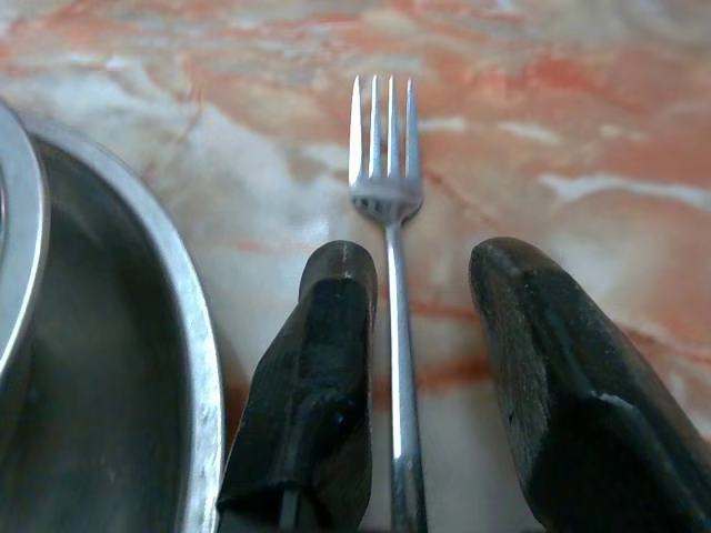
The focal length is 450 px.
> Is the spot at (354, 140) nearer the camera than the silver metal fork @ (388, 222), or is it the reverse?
the silver metal fork @ (388, 222)
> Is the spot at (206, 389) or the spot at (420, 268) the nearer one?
the spot at (206, 389)
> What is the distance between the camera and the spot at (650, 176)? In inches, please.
about 5.9 inches
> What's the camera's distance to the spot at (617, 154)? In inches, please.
about 6.1 inches
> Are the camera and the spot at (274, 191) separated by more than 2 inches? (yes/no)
yes
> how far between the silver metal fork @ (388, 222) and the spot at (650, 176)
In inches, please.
about 3.7 inches
